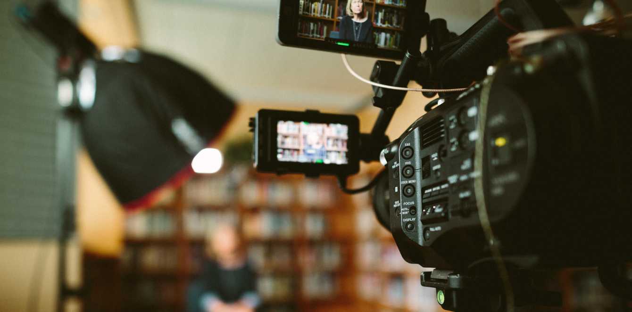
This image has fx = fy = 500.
Question: the depth at the camera viewfinder screen located at 312,143?
Answer: ~52.5 cm

Question: How much farther into the scene does the black cable located at 362,189 lie than point 623,111?
Answer: ~17.7 cm

Question: How much distance separates the camera from point 574,55?
Answer: ~34.0 cm

Question: Can you tell how far the camera top-mounted monitor located at 305,142 is from the camera?
Answer: ~52.3 cm

Question: Estimate how far from the lens point 574,179 is.
Answer: ~33.9 cm

